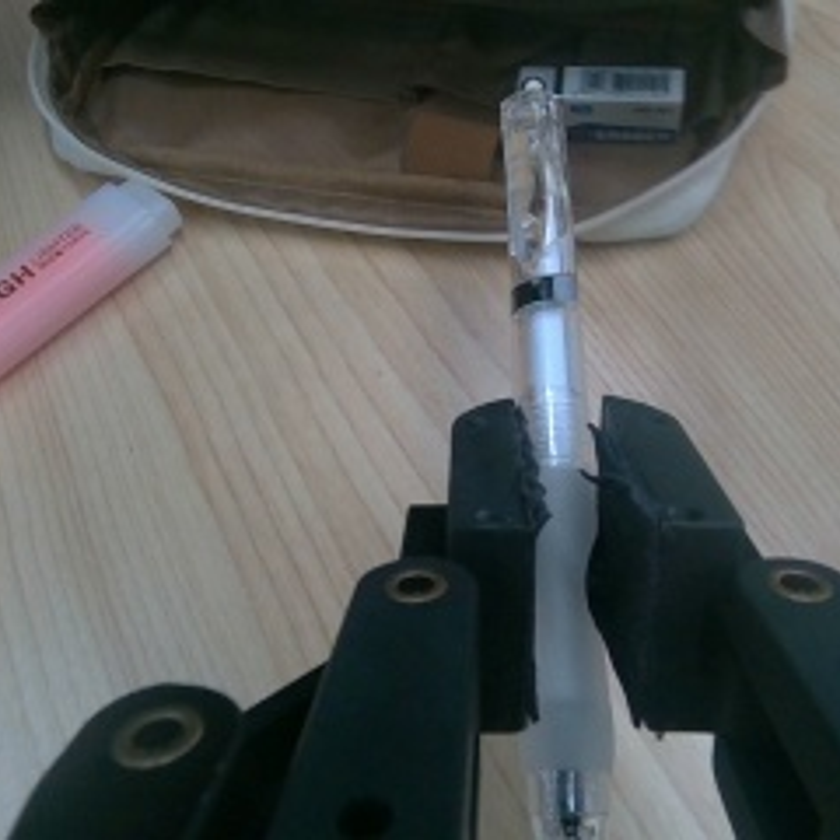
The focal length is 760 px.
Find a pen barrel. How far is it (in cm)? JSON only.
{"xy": [5, 316], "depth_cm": 19.0}
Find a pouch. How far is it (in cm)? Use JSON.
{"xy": [299, 113], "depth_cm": 22.9}
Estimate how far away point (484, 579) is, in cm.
7.5
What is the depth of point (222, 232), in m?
0.217
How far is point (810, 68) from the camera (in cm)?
23.1
